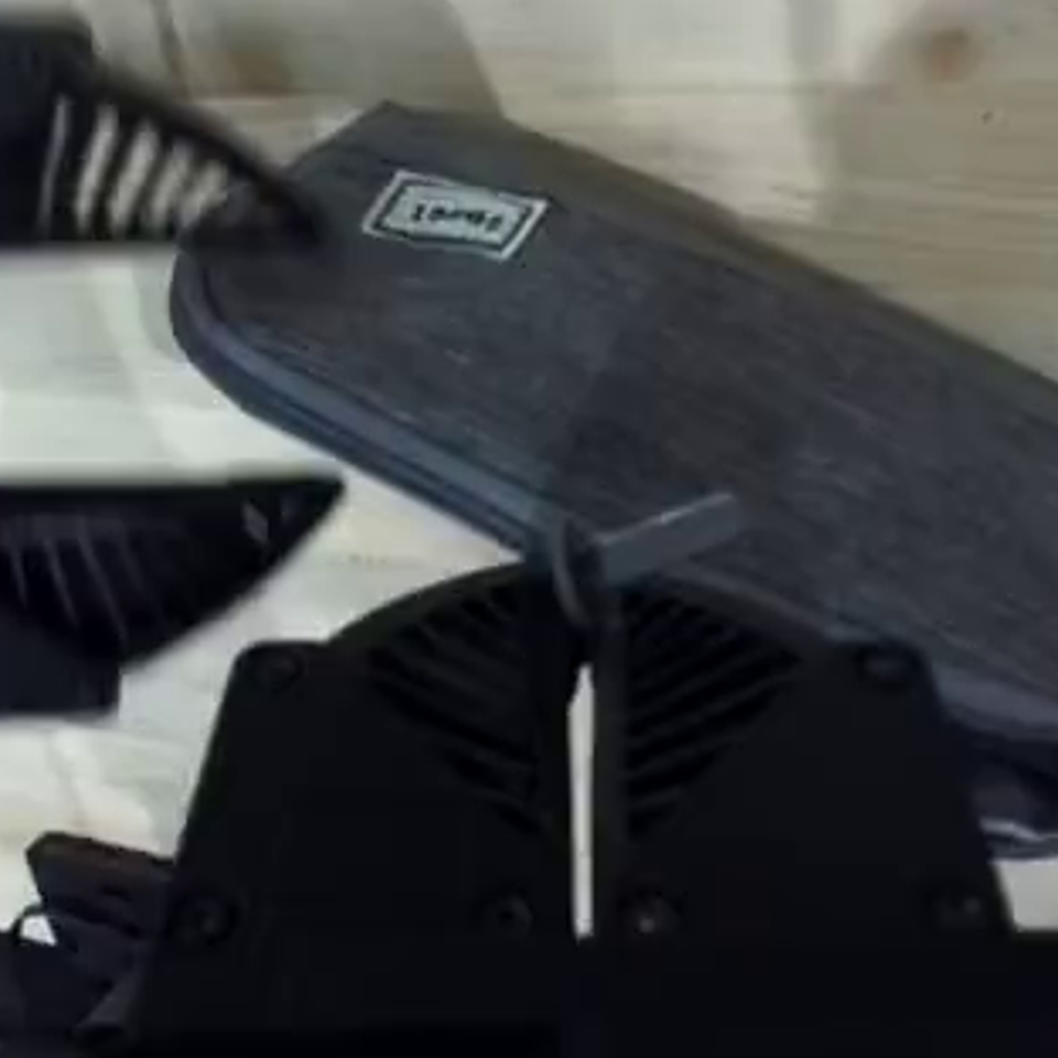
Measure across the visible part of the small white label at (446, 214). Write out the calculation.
Physical size: about 3.6 cm
Edge pixels: (373, 200), (532, 232)
Size in the image = sqrt((532 - 373)^2 + (232 - 200)^2) = 162 px
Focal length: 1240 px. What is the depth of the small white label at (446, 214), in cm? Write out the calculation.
Depth = focal length * physical size / size in the image = 1240 * 3.6 / 162 = 27.6 cm
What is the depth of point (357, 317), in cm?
24.5
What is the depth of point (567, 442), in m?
0.23
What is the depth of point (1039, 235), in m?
0.27
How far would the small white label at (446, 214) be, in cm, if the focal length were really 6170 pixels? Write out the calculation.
Depth = focal length * physical size / size in the image = 6170 * 3.6 / 162 = 137.1 cm
